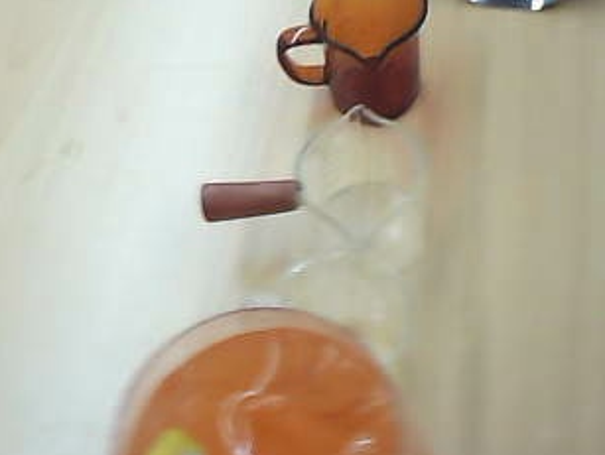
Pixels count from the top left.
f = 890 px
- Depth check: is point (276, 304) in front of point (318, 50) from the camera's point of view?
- Yes
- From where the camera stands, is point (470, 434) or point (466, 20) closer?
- Point (470, 434)
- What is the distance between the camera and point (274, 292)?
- 440 millimeters
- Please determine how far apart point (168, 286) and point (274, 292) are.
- 55 millimeters
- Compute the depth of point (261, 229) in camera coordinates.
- 459 millimeters
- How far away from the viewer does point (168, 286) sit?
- 449 millimeters
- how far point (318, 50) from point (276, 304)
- 156 millimeters
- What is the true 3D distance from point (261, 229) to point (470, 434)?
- 144 millimeters
